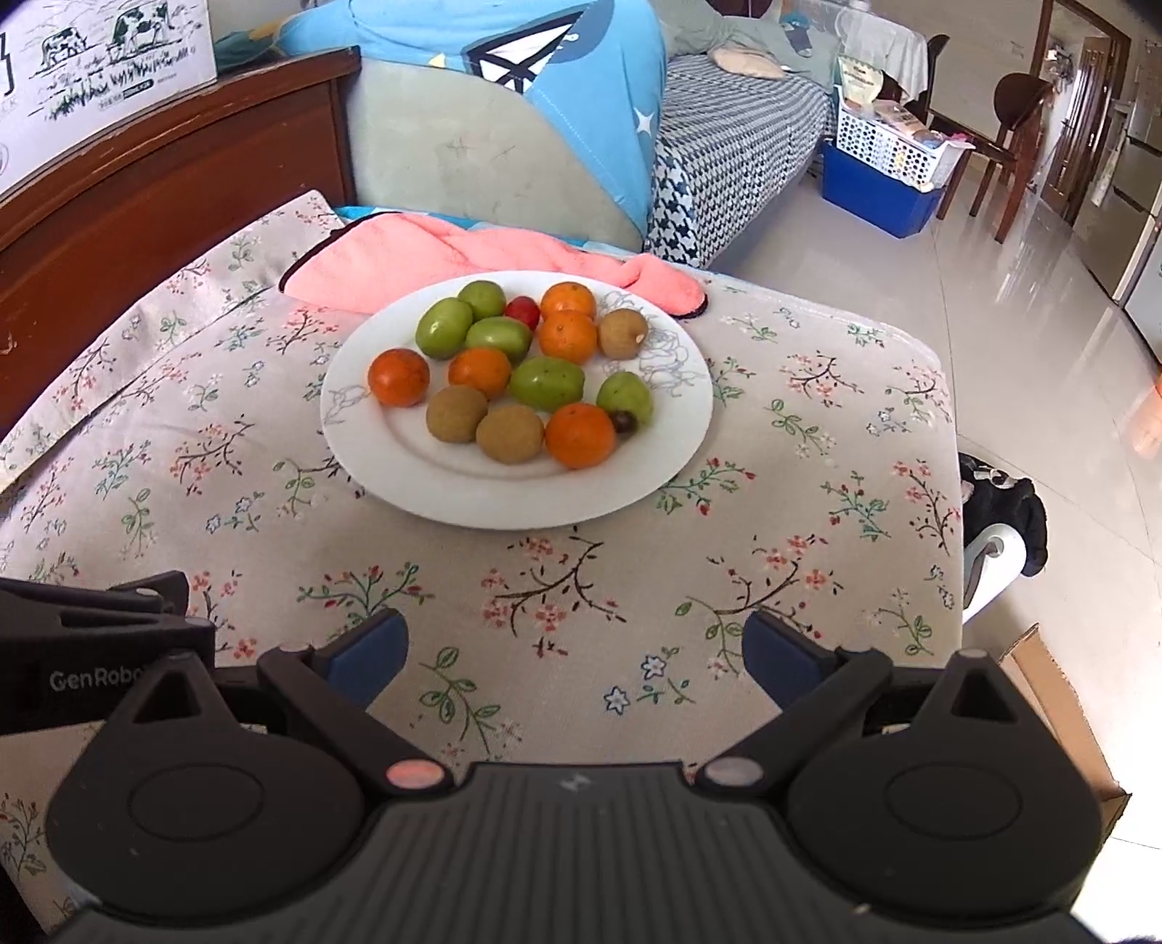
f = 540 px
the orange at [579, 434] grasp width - 1.2 inches
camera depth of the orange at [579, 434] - 9.1 inches
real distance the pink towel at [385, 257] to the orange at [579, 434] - 8.8 inches
